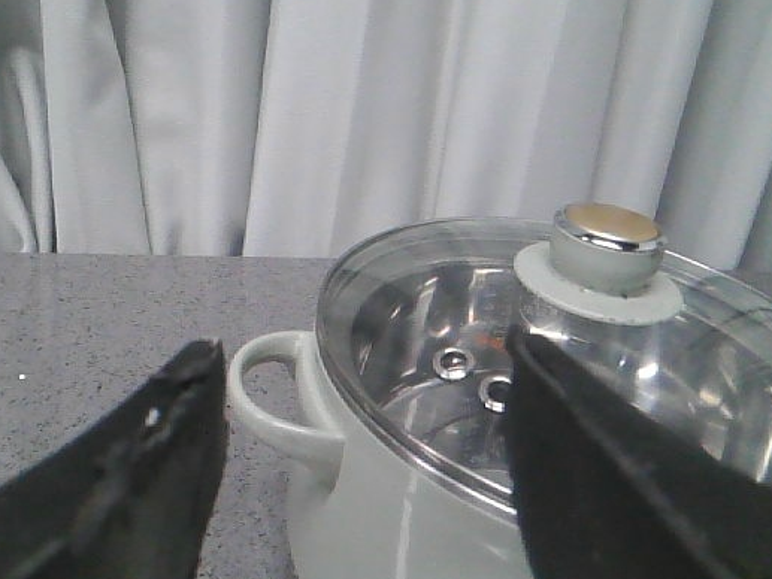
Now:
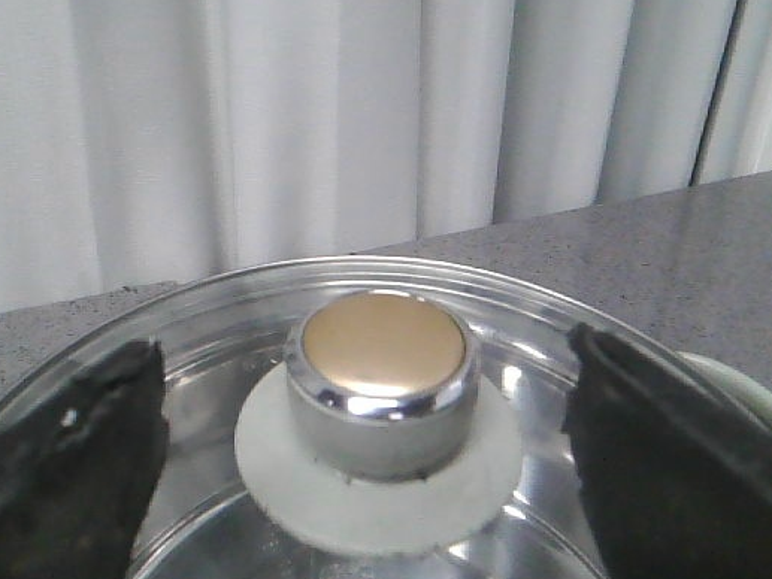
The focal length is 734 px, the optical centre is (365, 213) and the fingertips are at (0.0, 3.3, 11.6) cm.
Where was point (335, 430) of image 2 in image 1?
[584, 254]
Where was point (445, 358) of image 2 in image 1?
[646, 232]
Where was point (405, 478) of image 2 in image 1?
[614, 294]
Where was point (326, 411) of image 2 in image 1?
[582, 242]
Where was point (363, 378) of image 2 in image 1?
[602, 231]
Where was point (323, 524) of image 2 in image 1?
[570, 301]
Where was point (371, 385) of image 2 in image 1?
[606, 234]
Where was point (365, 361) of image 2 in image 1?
[603, 225]
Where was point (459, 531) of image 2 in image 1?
[645, 318]
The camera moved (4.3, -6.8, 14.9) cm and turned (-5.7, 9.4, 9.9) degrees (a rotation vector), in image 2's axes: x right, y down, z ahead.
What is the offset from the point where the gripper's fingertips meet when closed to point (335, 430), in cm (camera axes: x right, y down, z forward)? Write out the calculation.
Same point in image 1: (584, 254)
Lens distortion: small
Corrected for the turn = (584, 254) rotated by (5.7, -9.4, -9.9) degrees = (456, 154)
Disparity in y = 154 - 430 = -276 px
Pixels from centre = 154 - 213 = -59 px
Depth = (focal length · move down - pixels from centre · move ahead) / disparity = (734 · (-6.8) - (-59) · 14.9) / (-276) = (-4991.2 - (-879.1)) / (-276) = -4112.1 / (-276) = 14.9 cm
Right of the camera = (x - centre x) · depth / focal length = (335 - 365) · 14.9 / 734 = -0.6 cm
Down from the camera = (y - centre y) · depth / focal length = (430 - 213) · 14.9 / 734 = 4.4 cm
Offset = (right, down, depth) - fingertips = (-0.6, 4.4, 14.9) - (0.0, 3.3, 11.6) = (-0.6, 1.1, 3.3) cm
Between the fingers? no
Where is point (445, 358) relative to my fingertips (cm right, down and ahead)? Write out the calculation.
Same point in image 1: (646, 232)
Lens distortion: small
Corrected for the turn = (646, 232) rotated by (5.7, -9.4, -9.9) degrees = (510, 123)
Disparity in y = 123 - 358 = -235 px
Pixels from centre = 123 - 213 = -90 px
Depth = (focal length · move down - pixels from centre · move ahead) / disparity = (734 · (-6.8) - (-90) · 14.9) / (-235) = (-4991.2 - (-1341)) / (-235) = -3650.2 / (-235) = 15.5 cm
Right of the camera = (x - centre x) · depth / focal length = (445 - 365) · 15.5 / 734 = 1.7 cm
Down from the camera = (y - centre y) · depth / focal length = (358 - 213) · 15.5 / 734 = 3.1 cm
Offset = (right, down, depth) - fingertips = (1.7, 3.1, 15.5) - (0.0, 3.3, 11.6) = (1.7, -0.2, 3.9) cm
Between the fingers? no
